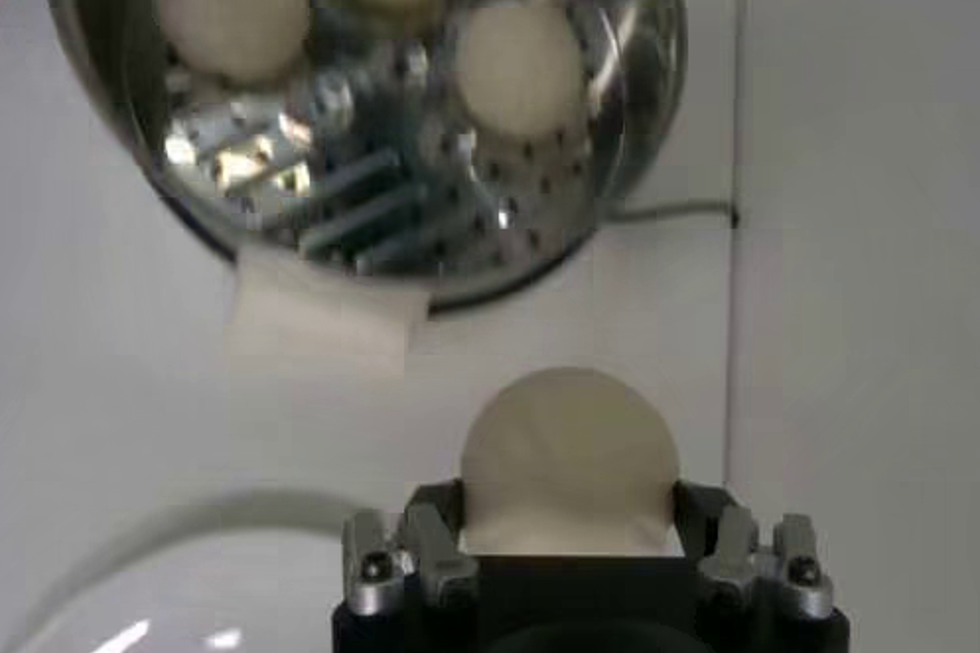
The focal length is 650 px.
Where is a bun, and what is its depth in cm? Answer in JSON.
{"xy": [566, 456], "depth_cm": 22.6}
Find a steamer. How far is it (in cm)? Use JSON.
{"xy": [637, 56], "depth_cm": 36.0}
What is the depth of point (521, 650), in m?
0.129
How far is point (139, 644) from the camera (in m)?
0.408
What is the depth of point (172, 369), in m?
0.450
